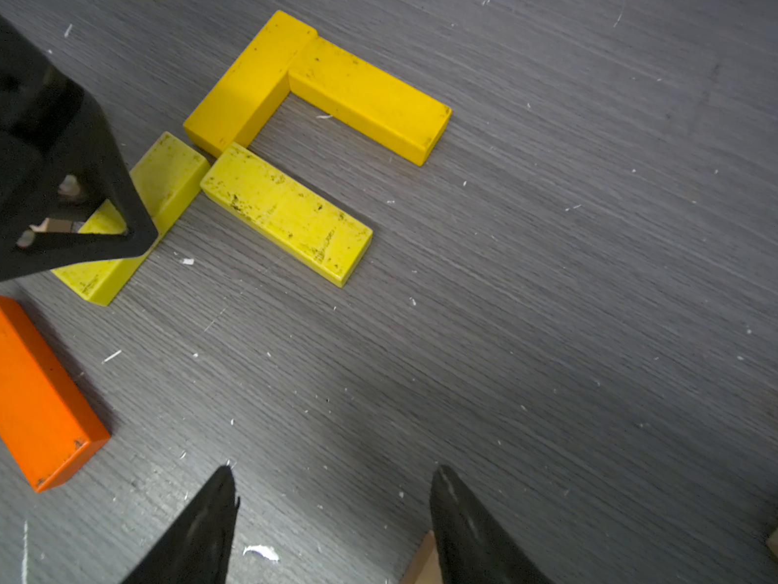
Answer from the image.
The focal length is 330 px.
**fingers to the orange block how far**
15.4 centimetres

**fingertips to the yellow bar, forward component along the gripper's pointing direction only?**
14.5 centimetres

**wrist view, how much up or down to line the jaws with the yellow bar?**
up by 9.6 centimetres

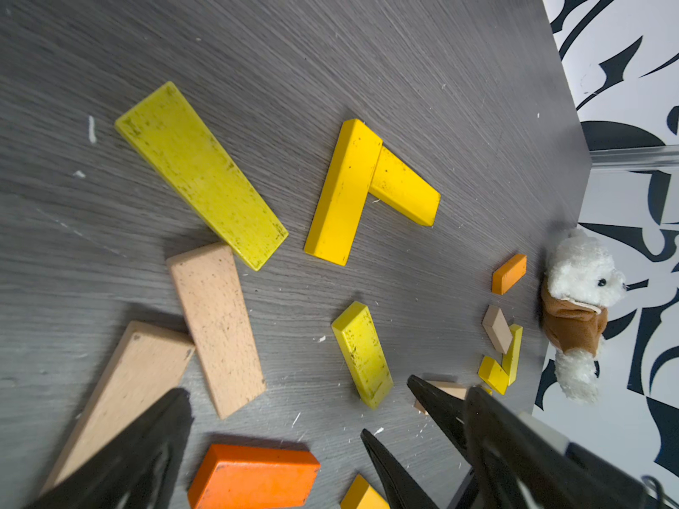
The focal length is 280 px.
**fingers to the yellow L-pair how far**
12.4 centimetres

**fingertips to the orange block, forward component along the gripper's pointing direction only?**
3.4 centimetres

**wrist view, how much up or down to line the jaws with the orange block?**
down by 11.1 centimetres

